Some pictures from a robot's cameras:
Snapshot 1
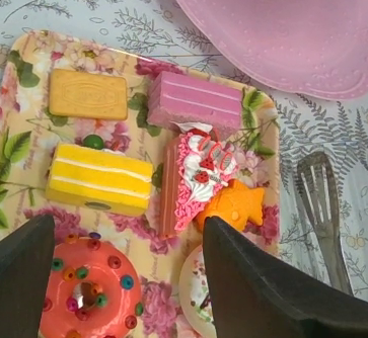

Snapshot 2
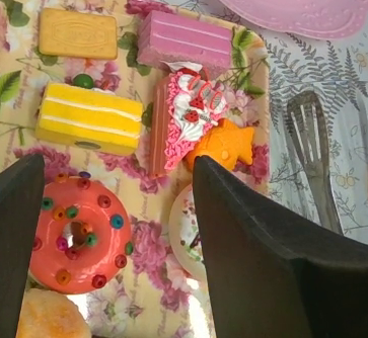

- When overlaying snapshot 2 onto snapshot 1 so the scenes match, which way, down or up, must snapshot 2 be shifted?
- down
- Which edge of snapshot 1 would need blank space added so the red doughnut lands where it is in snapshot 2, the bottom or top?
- bottom
